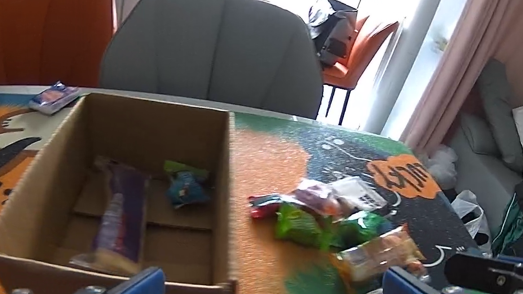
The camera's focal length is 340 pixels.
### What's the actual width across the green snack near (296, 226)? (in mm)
33

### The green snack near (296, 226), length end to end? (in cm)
5.3

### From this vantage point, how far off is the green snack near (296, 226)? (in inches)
13.3

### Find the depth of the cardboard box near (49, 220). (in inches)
8.9

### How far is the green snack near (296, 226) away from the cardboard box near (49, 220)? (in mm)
234

